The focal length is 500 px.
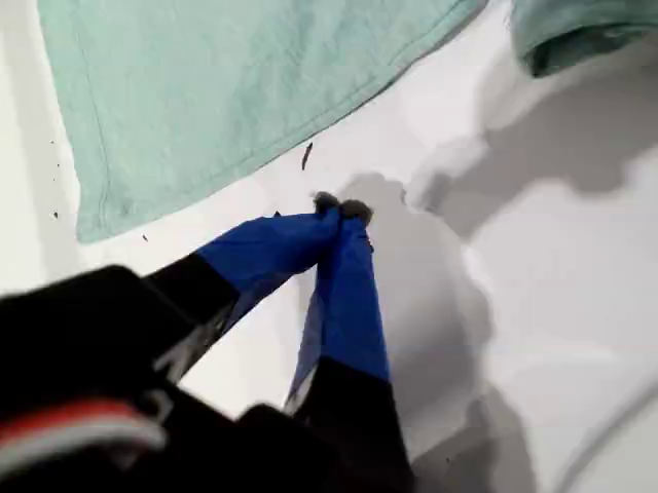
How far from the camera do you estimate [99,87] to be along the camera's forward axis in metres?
0.26

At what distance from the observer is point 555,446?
6.78 inches

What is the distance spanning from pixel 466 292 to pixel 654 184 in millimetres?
67

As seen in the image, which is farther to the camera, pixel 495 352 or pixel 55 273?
pixel 55 273

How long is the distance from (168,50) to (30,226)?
14.4cm

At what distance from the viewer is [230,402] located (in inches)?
9.73

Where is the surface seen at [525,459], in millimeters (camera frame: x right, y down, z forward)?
(69, 74, 177)

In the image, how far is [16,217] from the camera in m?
0.31

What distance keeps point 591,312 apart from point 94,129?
0.25 meters

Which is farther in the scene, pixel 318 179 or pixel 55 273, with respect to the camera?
pixel 55 273

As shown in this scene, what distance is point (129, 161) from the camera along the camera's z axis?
0.26 m

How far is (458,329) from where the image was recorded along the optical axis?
188 mm

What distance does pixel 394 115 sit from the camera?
19.0 cm

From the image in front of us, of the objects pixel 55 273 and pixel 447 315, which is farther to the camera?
pixel 55 273

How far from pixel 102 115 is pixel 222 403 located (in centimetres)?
16.0

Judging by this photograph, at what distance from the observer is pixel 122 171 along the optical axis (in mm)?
261

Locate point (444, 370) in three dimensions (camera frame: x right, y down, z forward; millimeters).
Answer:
(45, 47, 192)

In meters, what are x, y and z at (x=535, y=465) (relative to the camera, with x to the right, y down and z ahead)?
(0.072, 0.076, 0.175)

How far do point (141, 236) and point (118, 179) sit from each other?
0.107 ft

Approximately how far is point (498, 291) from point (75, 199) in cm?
22.8

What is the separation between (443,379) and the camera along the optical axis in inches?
7.55
